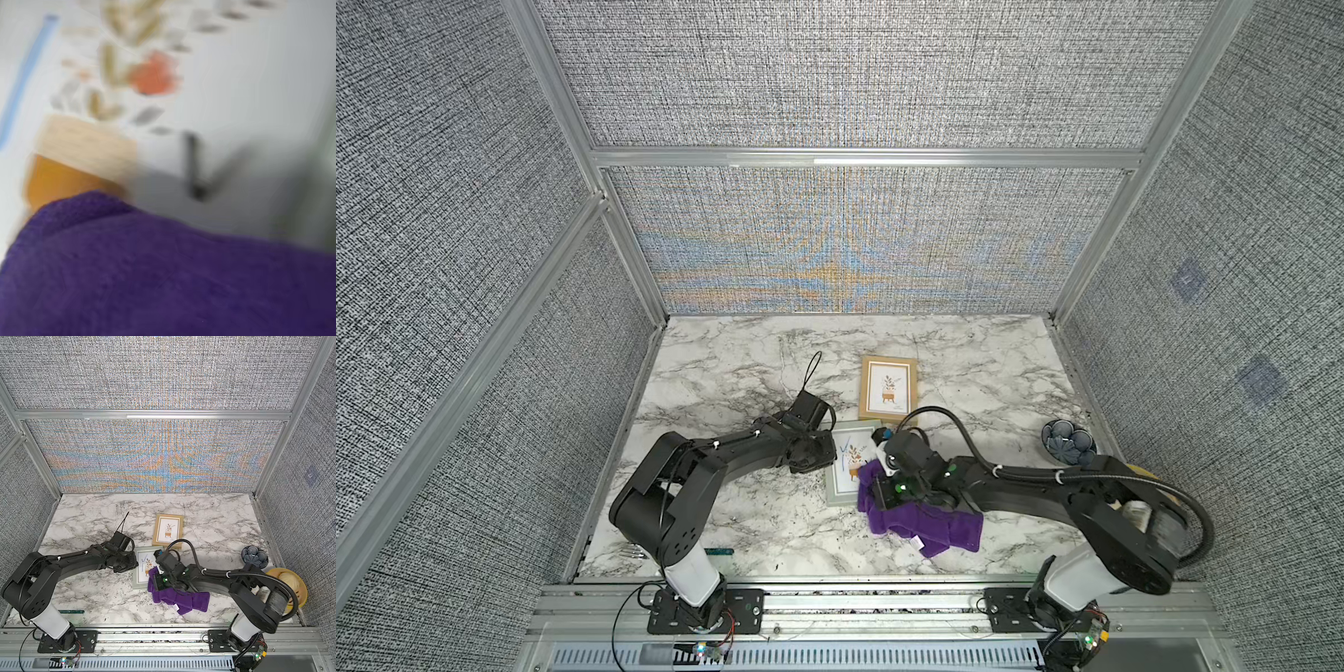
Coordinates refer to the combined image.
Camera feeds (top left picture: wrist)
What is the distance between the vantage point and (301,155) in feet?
0.34

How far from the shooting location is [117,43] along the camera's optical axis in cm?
11.2

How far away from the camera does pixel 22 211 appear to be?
11.0 centimetres

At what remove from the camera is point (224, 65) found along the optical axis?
108 millimetres

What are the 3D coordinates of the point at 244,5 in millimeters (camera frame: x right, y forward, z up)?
(16, 109, 35)

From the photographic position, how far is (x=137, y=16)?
0.367ft

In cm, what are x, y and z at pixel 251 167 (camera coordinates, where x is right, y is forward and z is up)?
(1.8, 10.3, -0.1)

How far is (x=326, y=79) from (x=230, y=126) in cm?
2.1

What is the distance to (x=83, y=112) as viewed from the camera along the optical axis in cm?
11.1

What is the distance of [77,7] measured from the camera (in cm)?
11.4

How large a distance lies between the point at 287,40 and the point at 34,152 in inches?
2.64

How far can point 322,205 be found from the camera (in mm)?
101

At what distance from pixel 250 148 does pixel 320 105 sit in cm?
1.6

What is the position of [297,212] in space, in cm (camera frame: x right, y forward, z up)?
(2.7, 10.2, -1.0)

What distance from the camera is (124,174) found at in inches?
4.24

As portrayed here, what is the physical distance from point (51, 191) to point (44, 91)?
2.7 cm

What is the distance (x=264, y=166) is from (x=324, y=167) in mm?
12
